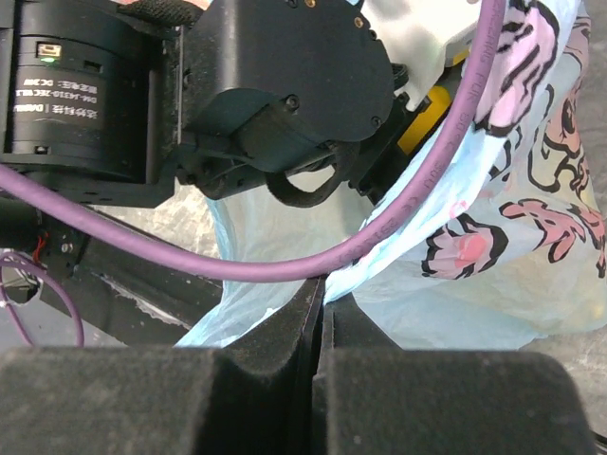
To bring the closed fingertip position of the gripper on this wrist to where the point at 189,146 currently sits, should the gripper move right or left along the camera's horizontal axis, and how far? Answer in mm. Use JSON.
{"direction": "left", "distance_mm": 52}

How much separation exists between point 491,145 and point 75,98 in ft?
0.477

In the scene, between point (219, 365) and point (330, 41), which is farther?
point (330, 41)

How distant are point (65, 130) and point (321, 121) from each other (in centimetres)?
9.2

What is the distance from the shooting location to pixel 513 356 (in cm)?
3.1

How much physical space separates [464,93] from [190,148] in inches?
4.01

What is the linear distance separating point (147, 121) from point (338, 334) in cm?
12.9

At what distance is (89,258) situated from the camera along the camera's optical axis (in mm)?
530

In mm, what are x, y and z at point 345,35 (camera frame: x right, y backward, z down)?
(15, -144, -68)

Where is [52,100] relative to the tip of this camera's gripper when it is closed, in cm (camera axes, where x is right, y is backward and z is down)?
(-9.8, -0.5, -6.3)

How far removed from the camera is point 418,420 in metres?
0.029

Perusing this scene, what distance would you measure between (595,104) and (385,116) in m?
0.261

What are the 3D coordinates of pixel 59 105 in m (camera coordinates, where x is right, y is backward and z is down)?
(-0.087, -0.155, -0.044)

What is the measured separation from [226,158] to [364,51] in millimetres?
72

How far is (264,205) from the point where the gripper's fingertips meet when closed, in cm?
17.7

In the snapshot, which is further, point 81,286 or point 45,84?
point 81,286

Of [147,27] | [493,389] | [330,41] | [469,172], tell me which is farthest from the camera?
[147,27]

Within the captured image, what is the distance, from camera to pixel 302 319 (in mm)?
96

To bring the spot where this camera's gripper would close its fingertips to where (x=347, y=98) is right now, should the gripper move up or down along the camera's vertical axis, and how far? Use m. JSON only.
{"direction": "up", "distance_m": 0.063}

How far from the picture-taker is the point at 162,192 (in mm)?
185

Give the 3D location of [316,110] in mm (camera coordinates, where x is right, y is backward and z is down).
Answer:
(5, -137, -39)

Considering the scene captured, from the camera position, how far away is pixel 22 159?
0.151 metres

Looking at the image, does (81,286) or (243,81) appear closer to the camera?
(243,81)

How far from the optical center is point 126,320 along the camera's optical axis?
49.2 centimetres

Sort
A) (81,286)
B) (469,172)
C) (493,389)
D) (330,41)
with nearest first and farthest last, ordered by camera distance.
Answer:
(493,389) → (469,172) → (330,41) → (81,286)

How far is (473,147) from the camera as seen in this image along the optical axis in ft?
0.392

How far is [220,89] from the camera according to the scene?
0.426ft
